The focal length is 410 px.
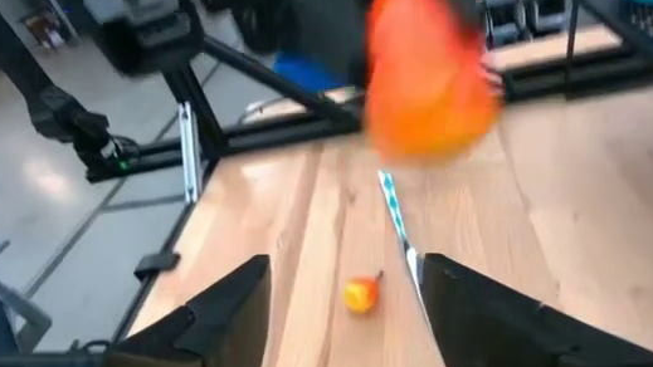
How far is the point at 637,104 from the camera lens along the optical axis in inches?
19.18

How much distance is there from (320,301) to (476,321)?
0.324m

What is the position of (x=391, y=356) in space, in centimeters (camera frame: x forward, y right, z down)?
(32.5, 5.3, 14.0)

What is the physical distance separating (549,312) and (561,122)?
0.500m

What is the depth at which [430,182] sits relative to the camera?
0.479 meters

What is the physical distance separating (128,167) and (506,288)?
753 mm

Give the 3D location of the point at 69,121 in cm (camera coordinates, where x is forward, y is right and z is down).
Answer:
(66.3, -43.5, -10.6)

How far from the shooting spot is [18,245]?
7.548ft

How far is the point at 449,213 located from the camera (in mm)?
433

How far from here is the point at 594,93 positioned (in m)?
0.526

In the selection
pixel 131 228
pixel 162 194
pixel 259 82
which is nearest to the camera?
pixel 259 82

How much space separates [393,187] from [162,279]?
0.297 meters

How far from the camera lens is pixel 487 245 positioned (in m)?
0.386

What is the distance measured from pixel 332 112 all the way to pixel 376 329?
0.346m

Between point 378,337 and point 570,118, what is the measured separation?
362 millimetres

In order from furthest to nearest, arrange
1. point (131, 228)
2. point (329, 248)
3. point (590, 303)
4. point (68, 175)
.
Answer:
point (68, 175) > point (131, 228) > point (329, 248) > point (590, 303)

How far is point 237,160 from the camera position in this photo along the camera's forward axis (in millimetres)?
654

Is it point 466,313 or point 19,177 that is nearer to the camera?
point 466,313

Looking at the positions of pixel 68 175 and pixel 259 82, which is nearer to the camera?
pixel 259 82

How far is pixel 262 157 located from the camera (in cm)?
63.5

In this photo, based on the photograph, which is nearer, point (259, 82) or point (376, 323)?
point (376, 323)

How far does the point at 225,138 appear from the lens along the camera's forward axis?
0.672 m

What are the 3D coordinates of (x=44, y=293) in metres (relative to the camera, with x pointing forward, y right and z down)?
(1.862, -1.371, 0.534)
